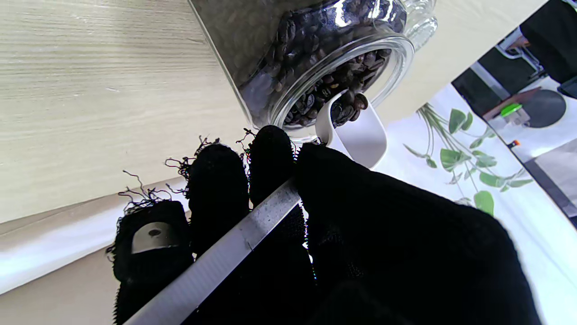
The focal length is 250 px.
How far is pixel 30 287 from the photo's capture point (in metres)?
0.296

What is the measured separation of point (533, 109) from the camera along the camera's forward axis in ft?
7.396

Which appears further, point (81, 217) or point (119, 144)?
point (81, 217)

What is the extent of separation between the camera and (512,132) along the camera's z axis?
2.422 metres

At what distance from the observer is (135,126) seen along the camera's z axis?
0.933ft

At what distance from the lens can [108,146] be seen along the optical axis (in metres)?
0.292

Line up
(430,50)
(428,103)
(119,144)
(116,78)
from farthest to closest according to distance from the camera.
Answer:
(428,103)
(430,50)
(119,144)
(116,78)

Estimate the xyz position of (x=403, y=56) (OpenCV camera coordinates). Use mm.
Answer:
(69, -61, 142)

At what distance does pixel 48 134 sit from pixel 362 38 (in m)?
0.296

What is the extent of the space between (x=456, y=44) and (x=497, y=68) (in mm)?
2290

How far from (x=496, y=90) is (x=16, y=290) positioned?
302.5 centimetres

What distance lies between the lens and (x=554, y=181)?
7.451ft

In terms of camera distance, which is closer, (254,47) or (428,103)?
(254,47)

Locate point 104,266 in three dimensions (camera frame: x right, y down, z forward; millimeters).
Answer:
(-243, 141, 331)

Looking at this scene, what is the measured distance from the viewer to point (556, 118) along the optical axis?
215.4cm

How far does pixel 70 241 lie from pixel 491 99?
116.98 inches

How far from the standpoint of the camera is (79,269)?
1.053 feet
